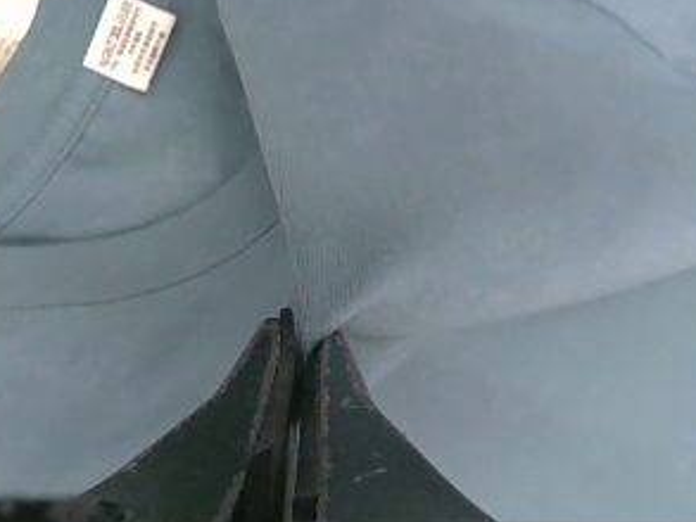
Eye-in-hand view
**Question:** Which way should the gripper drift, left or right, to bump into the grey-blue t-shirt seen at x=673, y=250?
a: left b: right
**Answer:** b

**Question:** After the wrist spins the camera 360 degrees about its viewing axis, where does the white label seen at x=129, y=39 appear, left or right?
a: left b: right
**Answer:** a

